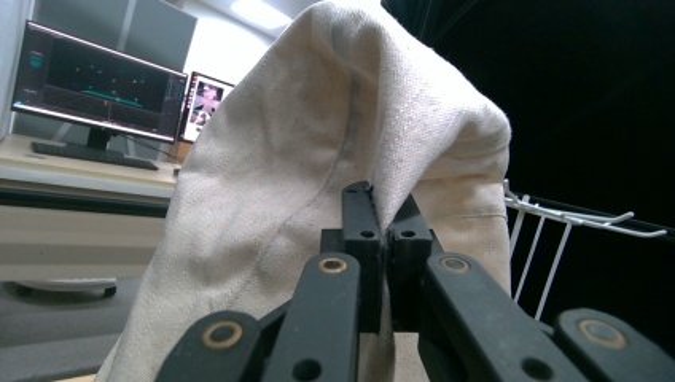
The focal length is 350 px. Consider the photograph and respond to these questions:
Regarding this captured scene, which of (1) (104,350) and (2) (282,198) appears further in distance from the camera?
(1) (104,350)

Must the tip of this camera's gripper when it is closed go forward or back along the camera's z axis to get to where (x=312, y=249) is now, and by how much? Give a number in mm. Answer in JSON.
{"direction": "forward", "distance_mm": 38}

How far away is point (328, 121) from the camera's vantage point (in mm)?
167

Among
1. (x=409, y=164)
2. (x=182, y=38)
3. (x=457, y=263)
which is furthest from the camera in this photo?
(x=182, y=38)

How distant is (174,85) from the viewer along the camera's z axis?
1.607m

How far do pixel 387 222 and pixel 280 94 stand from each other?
0.100m

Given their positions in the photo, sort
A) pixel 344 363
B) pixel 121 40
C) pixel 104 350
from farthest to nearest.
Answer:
pixel 121 40
pixel 104 350
pixel 344 363

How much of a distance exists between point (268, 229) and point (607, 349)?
125 millimetres

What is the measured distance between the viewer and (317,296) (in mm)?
63

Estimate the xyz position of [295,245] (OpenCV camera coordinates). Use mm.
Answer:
(-18, 24, 150)

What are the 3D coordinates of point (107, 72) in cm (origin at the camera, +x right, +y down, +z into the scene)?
(-97.1, -50.1, 145.2)

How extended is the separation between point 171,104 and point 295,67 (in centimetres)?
167.5

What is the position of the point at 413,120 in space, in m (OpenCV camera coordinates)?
(0.023, -0.021, 0.103)

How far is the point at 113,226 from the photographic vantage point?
1.299 m

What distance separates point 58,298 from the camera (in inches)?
63.71

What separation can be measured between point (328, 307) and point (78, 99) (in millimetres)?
1771

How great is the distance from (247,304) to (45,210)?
4.601 ft

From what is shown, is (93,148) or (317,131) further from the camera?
(93,148)

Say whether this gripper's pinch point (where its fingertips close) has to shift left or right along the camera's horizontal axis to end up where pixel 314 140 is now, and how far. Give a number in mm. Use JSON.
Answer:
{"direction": "left", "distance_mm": 21}

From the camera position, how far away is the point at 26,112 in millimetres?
1336

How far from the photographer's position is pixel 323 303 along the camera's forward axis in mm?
62

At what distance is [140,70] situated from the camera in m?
1.517

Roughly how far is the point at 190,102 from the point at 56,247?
0.824 metres

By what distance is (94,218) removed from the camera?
125.6 cm

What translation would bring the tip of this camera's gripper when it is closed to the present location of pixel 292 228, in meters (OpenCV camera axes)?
(-0.030, 0.010, 0.041)

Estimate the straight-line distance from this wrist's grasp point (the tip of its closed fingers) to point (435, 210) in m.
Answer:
0.061

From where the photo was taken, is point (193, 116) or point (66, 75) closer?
point (66, 75)
